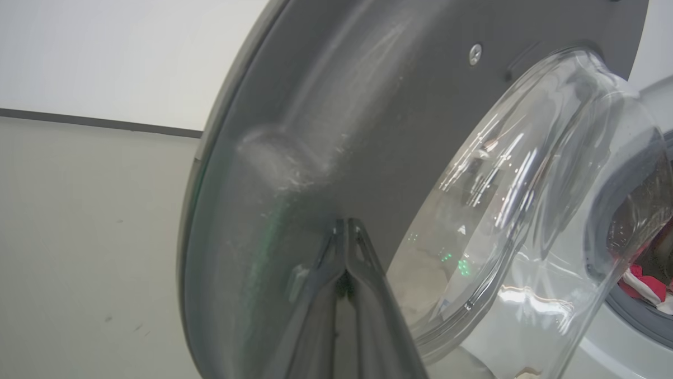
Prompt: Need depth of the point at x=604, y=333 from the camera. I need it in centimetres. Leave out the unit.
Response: 39.6

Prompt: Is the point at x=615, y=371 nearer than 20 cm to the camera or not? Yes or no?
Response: no

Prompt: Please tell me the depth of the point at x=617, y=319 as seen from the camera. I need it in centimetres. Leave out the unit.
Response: 38.2

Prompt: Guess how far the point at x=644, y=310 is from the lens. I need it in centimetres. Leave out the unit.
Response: 35.9

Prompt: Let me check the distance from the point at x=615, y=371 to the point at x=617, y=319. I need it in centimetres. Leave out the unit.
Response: 8.9

